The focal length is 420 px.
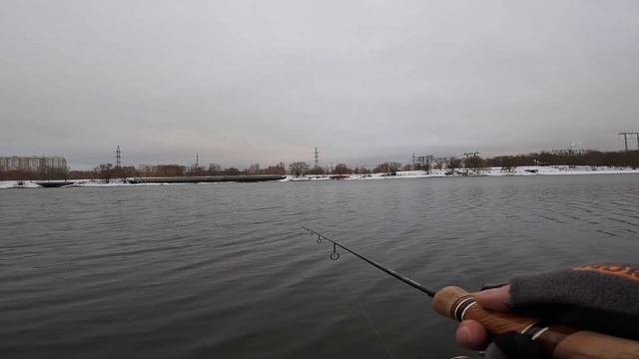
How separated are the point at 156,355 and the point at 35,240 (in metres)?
12.7

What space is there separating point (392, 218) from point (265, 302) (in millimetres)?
13663

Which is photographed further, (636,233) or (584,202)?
(584,202)

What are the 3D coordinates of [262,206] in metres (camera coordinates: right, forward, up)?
(-4.18, 30.28, -2.00)

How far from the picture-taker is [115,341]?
5582 millimetres

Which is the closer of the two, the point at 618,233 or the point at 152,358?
the point at 152,358

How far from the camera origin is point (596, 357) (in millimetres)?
2223

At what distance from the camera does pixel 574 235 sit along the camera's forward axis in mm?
13875

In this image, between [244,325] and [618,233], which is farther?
[618,233]

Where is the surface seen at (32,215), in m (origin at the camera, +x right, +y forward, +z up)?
(-17.66, 25.58, -2.24)

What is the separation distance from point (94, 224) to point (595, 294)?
843 inches

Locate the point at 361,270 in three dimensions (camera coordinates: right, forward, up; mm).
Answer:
(959, 9398, -2065)

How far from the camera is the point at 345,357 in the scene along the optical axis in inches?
197

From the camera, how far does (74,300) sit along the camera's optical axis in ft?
24.3

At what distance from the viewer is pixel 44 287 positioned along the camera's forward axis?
832cm

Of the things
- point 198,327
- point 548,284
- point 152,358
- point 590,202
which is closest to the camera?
point 548,284

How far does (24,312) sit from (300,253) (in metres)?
6.44

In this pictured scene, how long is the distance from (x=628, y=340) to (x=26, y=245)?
1628 cm

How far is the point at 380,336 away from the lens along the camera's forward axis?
561cm

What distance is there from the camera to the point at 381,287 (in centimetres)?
796

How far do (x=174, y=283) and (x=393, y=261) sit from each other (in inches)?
203

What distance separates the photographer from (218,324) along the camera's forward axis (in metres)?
6.11

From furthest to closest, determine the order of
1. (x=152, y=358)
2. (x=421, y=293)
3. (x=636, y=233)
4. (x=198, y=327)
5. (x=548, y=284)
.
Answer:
1. (x=636, y=233)
2. (x=421, y=293)
3. (x=198, y=327)
4. (x=152, y=358)
5. (x=548, y=284)
